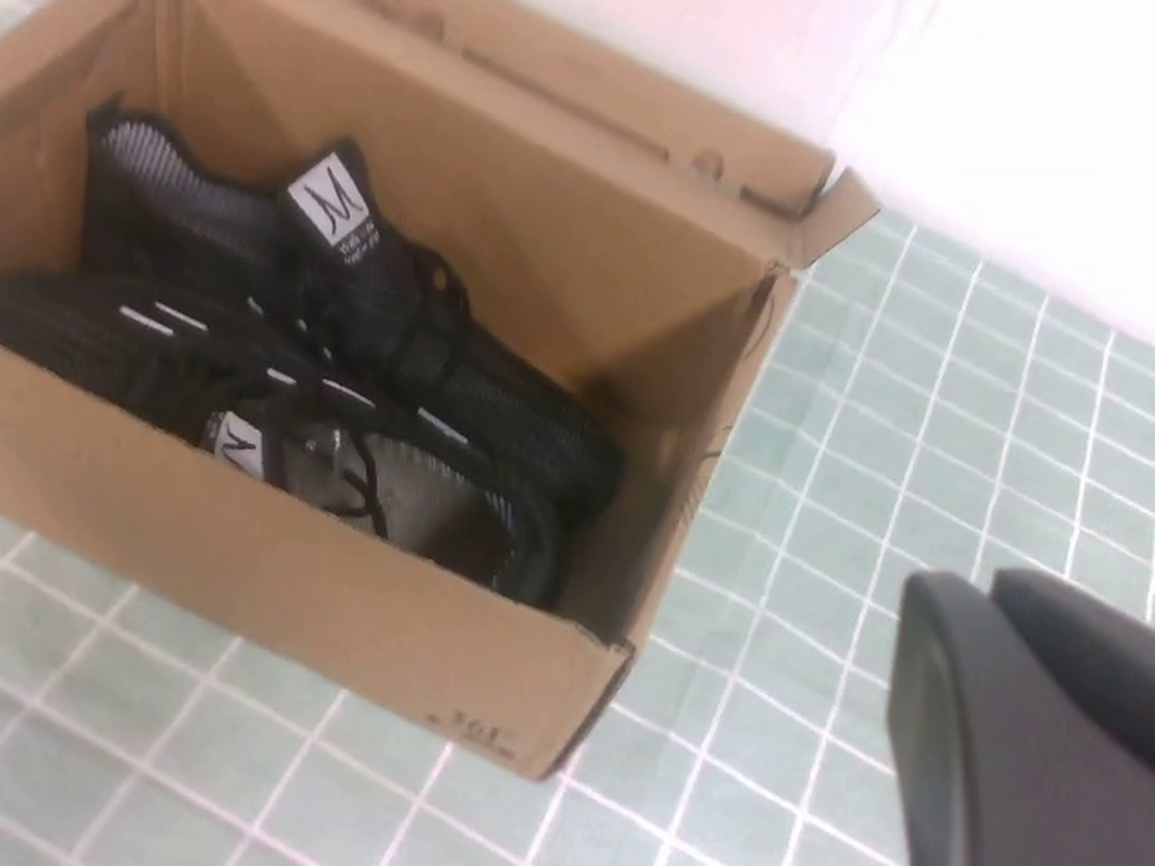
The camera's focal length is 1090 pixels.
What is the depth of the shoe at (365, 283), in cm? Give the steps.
Physical size ≈ 25.0 cm
Edges: (90, 136), (558, 386)
Size in pixels = √((558 - 90)² + (386 - 136)²) = 531 px
Depth = focal length × physical size / size in pixels = 1090 × 25.0 / 531 = 51.3 cm
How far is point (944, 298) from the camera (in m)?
0.86
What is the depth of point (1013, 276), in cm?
90.3
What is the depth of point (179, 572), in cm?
47.4
